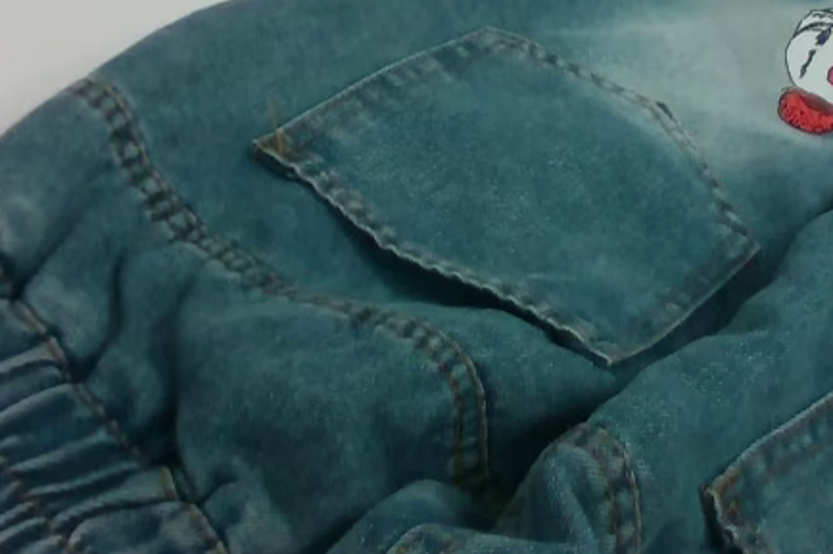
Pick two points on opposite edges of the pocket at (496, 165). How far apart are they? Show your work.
Physical size ≈ 12.0 cm
Edges: (347, 90), (726, 281)
Size in the image = √((726 − 347)² + (281 − 90)²) = 424 px
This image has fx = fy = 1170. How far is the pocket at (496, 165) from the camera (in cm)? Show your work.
Distance = focal length × physical size / size in the image = 1170 × 12.0 / 424 = 33.1 cm
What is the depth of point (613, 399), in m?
0.272
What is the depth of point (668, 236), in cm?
33.5
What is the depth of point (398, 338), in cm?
26.6
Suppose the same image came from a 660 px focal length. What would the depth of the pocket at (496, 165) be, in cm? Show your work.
Distance = focal length × physical size / size in the image = 660 × 12.0 / 424 = 18.7 cm
